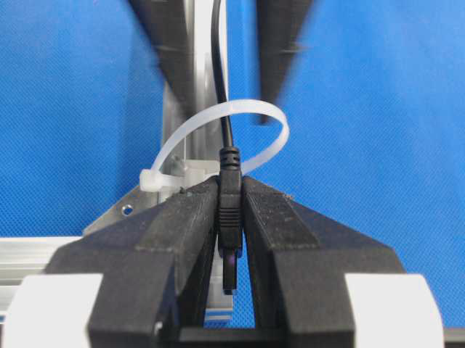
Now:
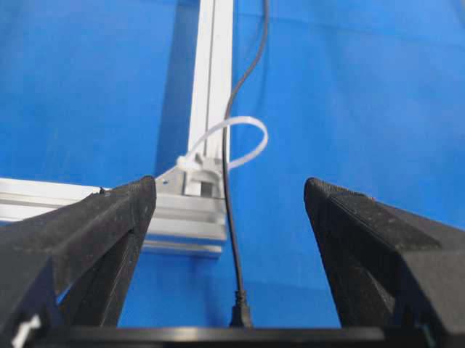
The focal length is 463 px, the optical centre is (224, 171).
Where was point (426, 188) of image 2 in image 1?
out of view
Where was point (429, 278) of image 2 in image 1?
on the gripper
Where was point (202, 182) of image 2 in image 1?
hidden
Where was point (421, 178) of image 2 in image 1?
out of view
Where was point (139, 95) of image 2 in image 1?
[92, 58]
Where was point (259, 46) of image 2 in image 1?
out of view
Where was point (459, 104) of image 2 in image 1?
out of view
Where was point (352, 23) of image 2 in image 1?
out of view
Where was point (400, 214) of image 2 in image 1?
on the gripper
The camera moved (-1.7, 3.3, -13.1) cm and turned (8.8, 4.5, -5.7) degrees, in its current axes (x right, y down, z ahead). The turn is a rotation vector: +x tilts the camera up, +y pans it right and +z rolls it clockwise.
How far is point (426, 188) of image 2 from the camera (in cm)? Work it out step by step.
Same point in image 1: out of view, so can't triangulate
Depth by eye ~ 38.0 cm
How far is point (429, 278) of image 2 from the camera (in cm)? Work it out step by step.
Same point in image 1: it moves with the camera, so can't triangulate
Depth by eye ~ 7.6 cm
